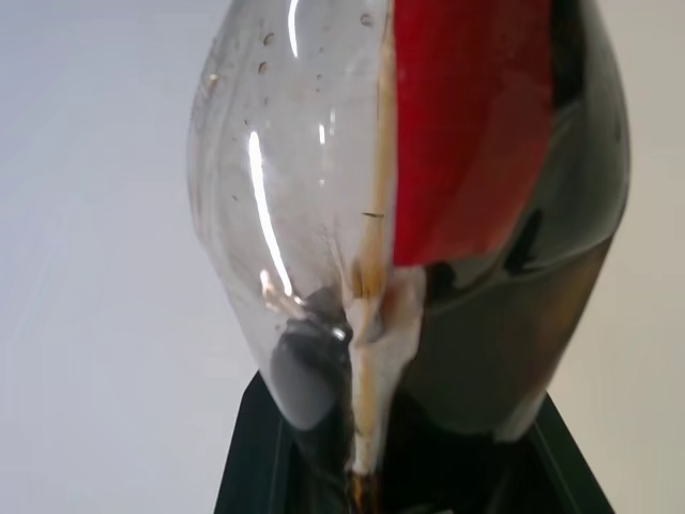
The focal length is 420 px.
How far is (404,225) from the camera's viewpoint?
13.0 cm

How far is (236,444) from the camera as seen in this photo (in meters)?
0.064

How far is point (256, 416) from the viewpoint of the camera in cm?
6.6

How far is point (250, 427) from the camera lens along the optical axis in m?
0.066

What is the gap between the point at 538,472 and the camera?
0.064 metres

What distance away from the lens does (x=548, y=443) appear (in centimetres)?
6.9

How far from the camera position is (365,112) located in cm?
15.2

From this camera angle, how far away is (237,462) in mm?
62

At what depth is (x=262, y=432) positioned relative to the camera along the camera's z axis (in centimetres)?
6.5
